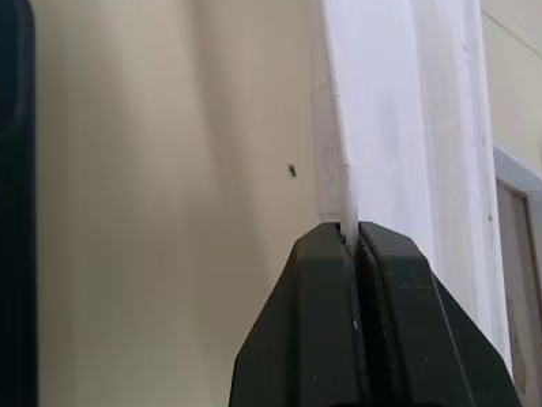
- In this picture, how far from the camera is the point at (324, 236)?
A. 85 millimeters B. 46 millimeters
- A
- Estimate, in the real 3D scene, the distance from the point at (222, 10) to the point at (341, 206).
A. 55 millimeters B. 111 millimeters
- B
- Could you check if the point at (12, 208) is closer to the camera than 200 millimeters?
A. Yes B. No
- A
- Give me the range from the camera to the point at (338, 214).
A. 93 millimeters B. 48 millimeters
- A
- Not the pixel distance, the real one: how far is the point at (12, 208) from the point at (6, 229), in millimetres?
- 4 millimeters
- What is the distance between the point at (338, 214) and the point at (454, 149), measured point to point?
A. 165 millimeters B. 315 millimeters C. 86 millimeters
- C
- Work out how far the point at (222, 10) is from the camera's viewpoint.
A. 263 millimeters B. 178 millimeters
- B
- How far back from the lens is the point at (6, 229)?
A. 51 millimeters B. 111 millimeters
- B
